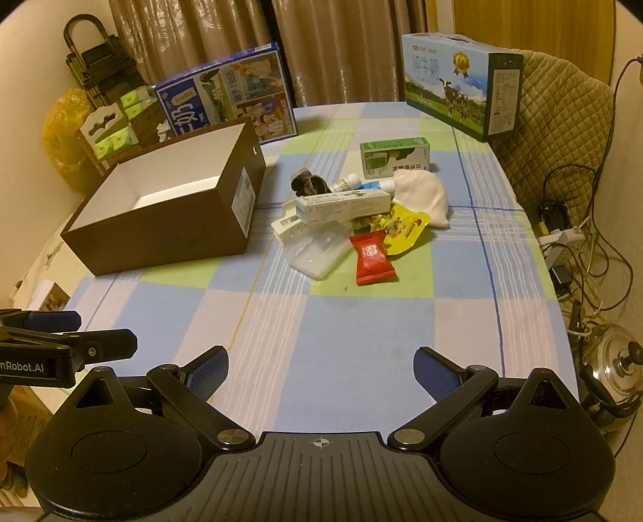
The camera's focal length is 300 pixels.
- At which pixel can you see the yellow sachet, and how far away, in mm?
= (404, 232), 383 millimeters
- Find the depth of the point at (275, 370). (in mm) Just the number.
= 302
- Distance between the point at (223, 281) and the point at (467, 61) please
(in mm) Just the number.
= 596
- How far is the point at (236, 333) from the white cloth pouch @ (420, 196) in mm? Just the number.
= 299
